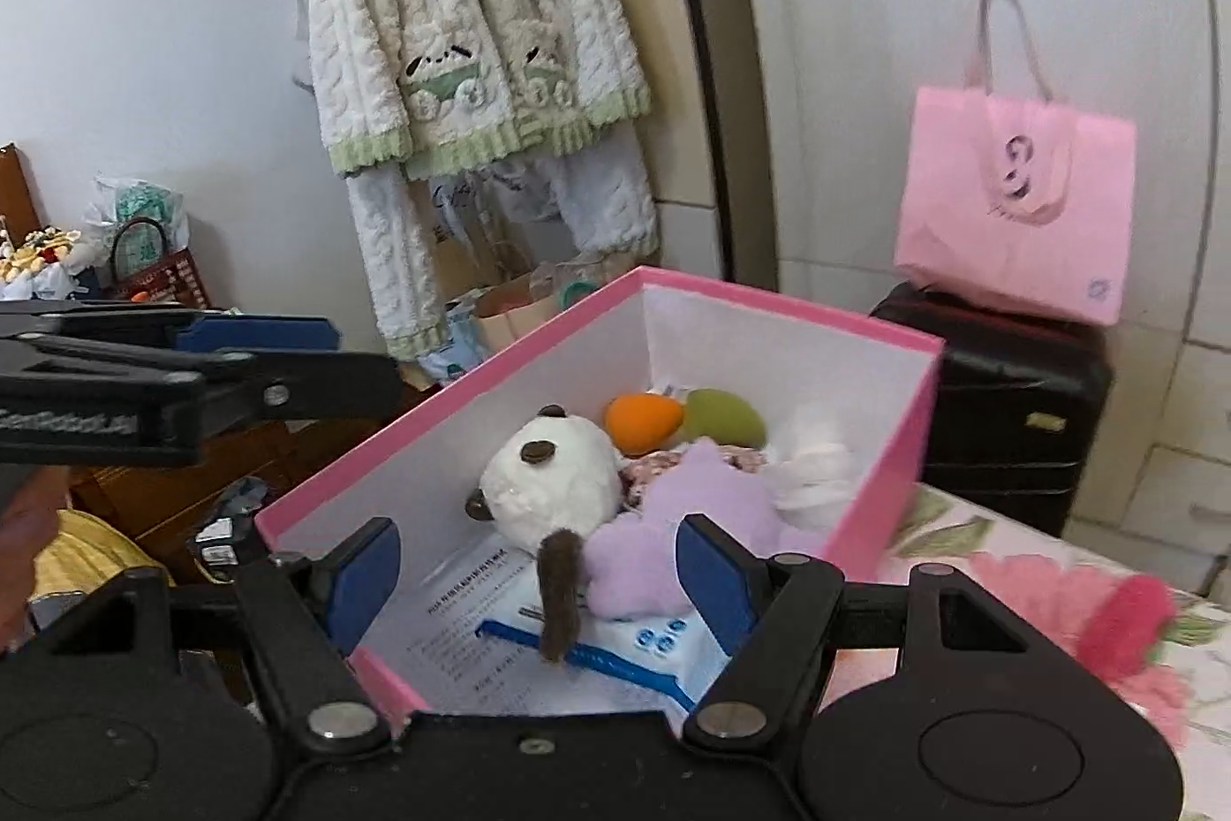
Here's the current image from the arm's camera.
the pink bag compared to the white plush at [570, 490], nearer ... white plush
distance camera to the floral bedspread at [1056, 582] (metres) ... 0.263
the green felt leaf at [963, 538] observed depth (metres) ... 0.310
